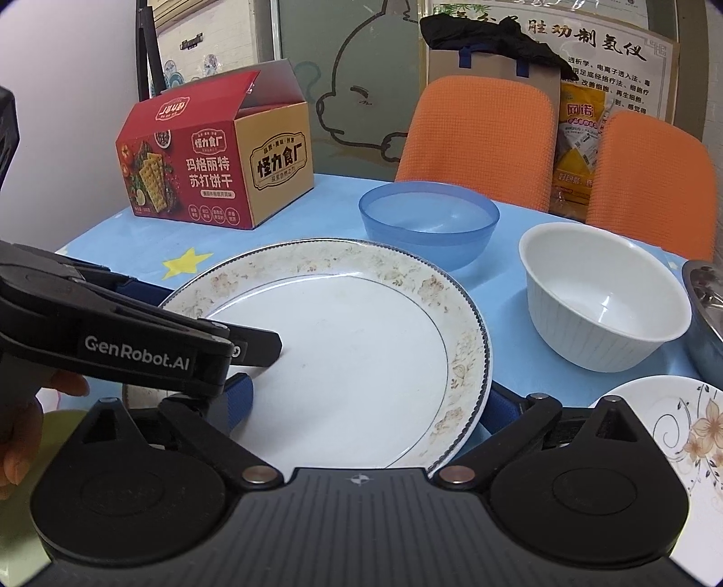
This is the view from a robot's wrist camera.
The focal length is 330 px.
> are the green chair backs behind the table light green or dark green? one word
Orange
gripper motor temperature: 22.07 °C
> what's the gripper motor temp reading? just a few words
22.07 °C
> Okay, the blue bowl at (429, 221) versus the white bowl at (606, 307): which one's closer to the camera?
the white bowl
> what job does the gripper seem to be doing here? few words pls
Gripping and handling dishware
> Which has the larger distance to the camera, the red cracker box at (203, 166) or the large white plate at (343, 361)?
the red cracker box
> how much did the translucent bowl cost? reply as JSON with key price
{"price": "can't tell from the photo"}
